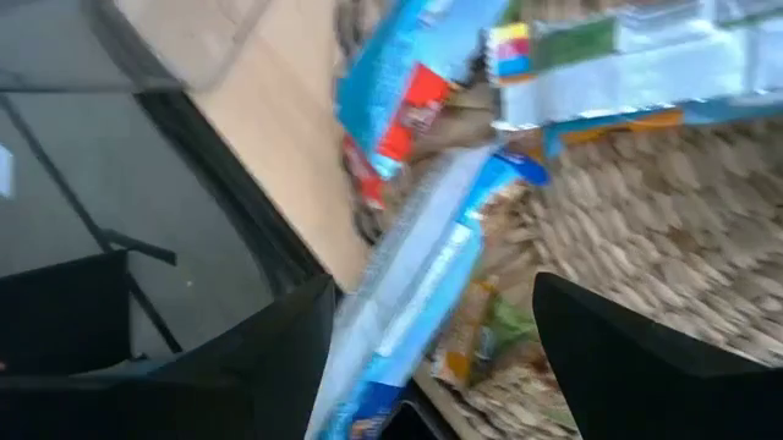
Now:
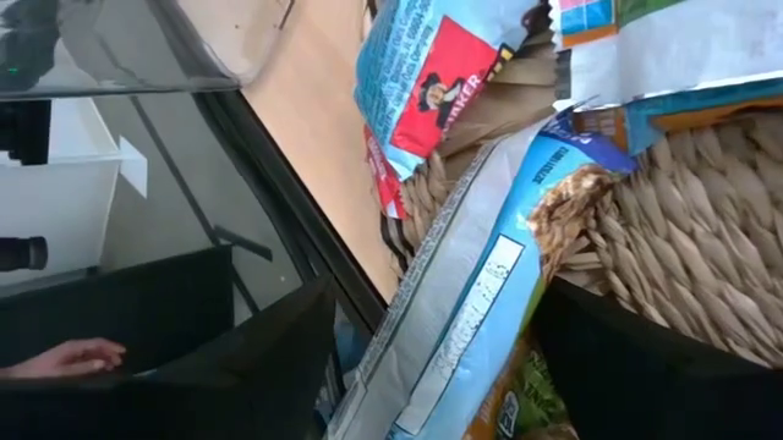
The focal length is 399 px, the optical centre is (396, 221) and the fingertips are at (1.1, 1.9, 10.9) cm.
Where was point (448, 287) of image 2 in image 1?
[416, 256]
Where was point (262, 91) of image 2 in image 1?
[213, 96]
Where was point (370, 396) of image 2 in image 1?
[354, 335]
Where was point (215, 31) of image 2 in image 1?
[164, 36]
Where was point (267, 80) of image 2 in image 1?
[218, 86]
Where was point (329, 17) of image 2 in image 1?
[288, 44]
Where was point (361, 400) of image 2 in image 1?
[347, 338]
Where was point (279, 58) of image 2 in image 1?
[232, 67]
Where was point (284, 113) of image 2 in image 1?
[237, 117]
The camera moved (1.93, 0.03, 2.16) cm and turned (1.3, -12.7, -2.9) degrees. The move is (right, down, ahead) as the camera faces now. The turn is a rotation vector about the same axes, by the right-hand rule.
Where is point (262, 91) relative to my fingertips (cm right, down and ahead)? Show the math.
Match in image 1: (213, 96)
Lens distortion: small
Corrected for the turn = (213, 96) rotated by (-1.3, 12.7, 2.9) degrees = (318, 108)
Shift in x = 318 − 262 = 56 px
Pixels from centre = 318 − 396 = -78 px
Depth = (focal length × move right − pixels from centre × move ahead) / shift = (399 × 1.93 − (-78) × 2.16) / 56 = (770.07 − (-168.48)) / 56 = 938.55 / 56 = 16.8 cm
Right of the camera = (x − centre x) × depth / focal length = (262 − 396) × 16.8 / 399 = -5.6 cm
Down from the camera = (y − centre y) × depth / focal length = (91 − 221) × 16.8 / 399 = -5.5 cm
From the fingertips = (right, down, depth) − fingertips = (-5.6, -5.5, 16.8) − (1.1, 1.9, 10.9) = (-6.7, -7.4, 5.9) cm
Between the fingers? no
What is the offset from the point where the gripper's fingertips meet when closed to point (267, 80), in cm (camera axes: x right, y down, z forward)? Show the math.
Match in image 1: (218, 86)
Lens distortion: small
Corrected for the turn = (218, 86) rotated by (-1.3, 12.7, 2.9) degrees = (323, 99)
Shift in x = 323 − 267 = 56 px
Pixels from centre = 323 − 396 = -73 px
Depth = (focal length × move right − pixels from centre × move ahead) / shift = (399 × 1.93 − (-73) × 2.16) / 56 = (770.07 − (-157.68)) / 56 = 927.75 / 56 = 16.6 cm
Right of the camera = (x − centre x) × depth / focal length = (267 − 396) × 16.6 / 399 = -5.4 cm
Down from the camera = (y − centre y) × depth / focal length = (80 − 221) × 16.6 / 399 = -5.9 cm
From the fingertips = (right, down, depth) − fingertips = (-5.4, -5.9, 16.6) − (1.1, 1.9, 10.9) = (-6.5, -7.8, 5.7) cm
Between the fingers? no
